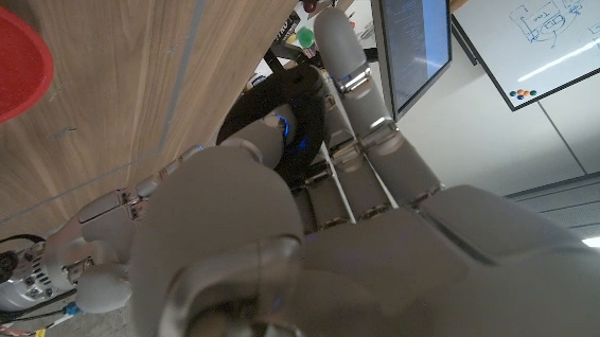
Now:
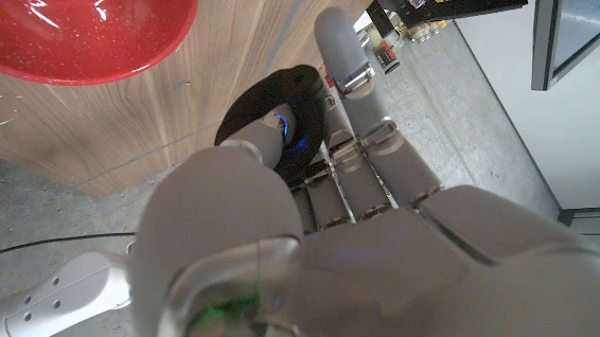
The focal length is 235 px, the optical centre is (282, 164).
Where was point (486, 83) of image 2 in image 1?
hidden
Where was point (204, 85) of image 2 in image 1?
[95, 130]
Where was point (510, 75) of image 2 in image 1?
hidden
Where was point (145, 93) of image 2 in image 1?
[14, 144]
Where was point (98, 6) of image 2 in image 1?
out of view
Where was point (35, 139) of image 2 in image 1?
out of view
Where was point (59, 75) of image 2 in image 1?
out of view
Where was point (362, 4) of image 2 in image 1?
[255, 56]
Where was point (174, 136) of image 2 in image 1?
[67, 185]
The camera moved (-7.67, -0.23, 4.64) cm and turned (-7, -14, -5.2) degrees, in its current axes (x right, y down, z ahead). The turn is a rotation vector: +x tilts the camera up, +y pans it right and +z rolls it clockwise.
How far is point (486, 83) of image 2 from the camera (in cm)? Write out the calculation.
Match in image 1: hidden, so can't triangulate
Depth by eye ≈ 182.9 cm
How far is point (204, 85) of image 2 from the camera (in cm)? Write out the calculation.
Match in image 1: (95, 130)
Lens distortion: small, but non-square pixels can throw off triangulation
Depth by eye ≈ 46.9 cm
